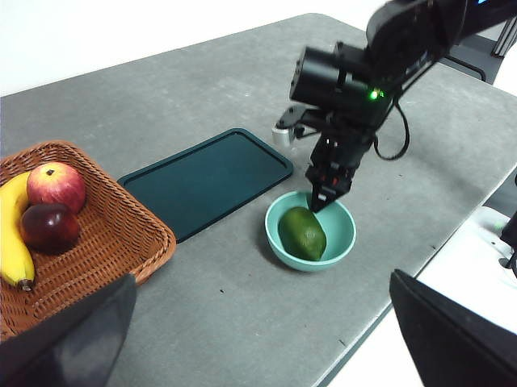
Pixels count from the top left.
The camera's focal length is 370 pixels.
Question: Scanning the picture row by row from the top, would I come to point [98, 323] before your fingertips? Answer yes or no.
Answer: No.

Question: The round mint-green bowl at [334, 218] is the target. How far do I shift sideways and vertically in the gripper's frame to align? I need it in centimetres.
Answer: The gripper should go 9.8 cm right and 14.3 cm down.

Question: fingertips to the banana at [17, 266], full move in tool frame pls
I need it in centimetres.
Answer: The fingertips will meet the banana at [17, 266] after a gripper-frame move of 28.2 cm left, 15.3 cm down and 25.8 cm forward.

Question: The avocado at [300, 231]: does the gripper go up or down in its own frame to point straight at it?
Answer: In gripper coordinates, pointing straight at the avocado at [300, 231] requires the gripper to move down.

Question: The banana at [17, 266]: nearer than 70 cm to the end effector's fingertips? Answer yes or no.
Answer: Yes

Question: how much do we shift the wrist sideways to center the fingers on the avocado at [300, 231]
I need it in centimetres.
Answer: 4.7 cm right, roughly.

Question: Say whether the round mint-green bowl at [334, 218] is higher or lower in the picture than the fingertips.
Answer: The round mint-green bowl at [334, 218] is higher in the picture.

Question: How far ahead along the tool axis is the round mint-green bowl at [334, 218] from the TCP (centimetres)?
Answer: Close to 36.9 cm.

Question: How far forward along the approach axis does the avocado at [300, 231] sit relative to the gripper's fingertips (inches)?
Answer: I'd say 13.2 in.

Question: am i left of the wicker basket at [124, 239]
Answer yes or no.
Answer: No

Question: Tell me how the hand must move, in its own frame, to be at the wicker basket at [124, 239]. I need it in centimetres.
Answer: In the gripper's own frame, the offset from the fingertips to the wicker basket at [124, 239] is 18.9 cm left, 16.1 cm down and 33.7 cm forward.

